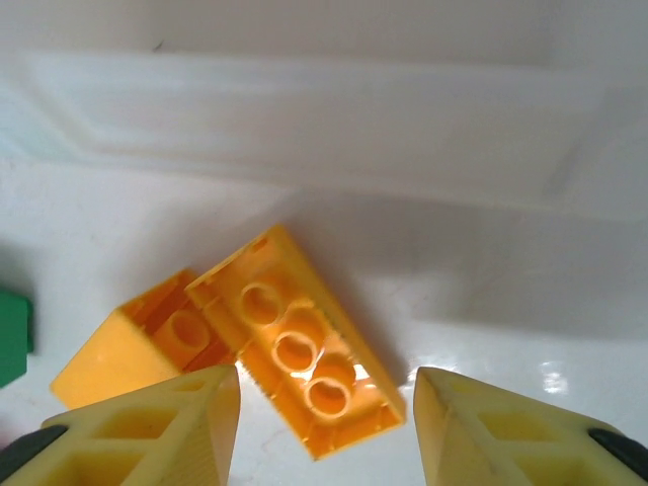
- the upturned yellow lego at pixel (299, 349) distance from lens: 11.3 centimetres
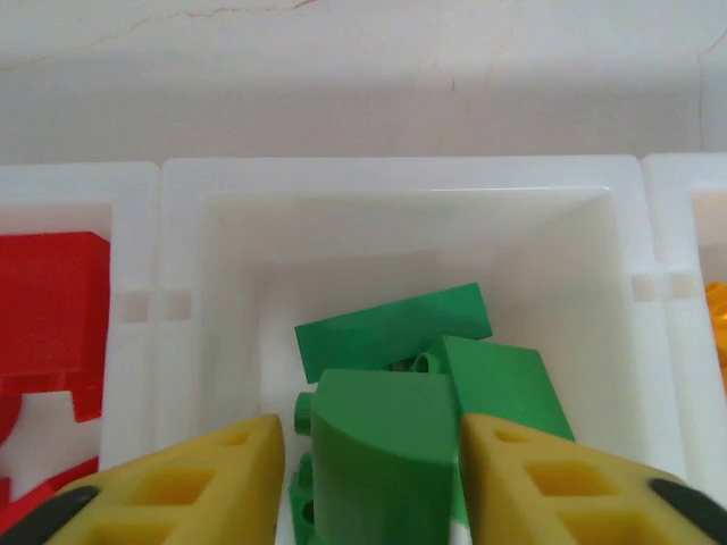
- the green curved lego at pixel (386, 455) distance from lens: 8.4 centimetres
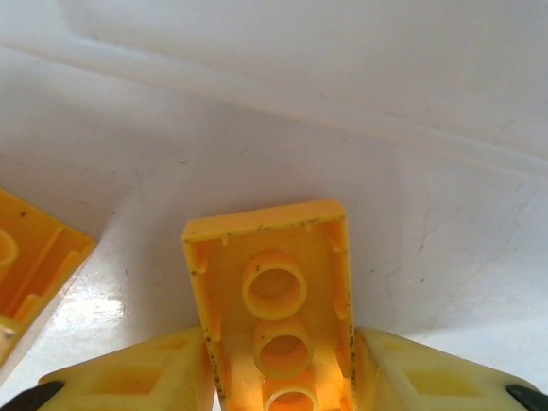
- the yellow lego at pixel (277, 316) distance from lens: 7.9 centimetres
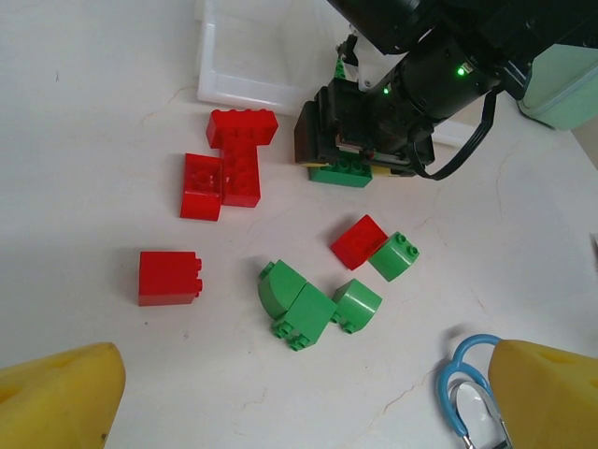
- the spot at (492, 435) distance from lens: 33.6 centimetres
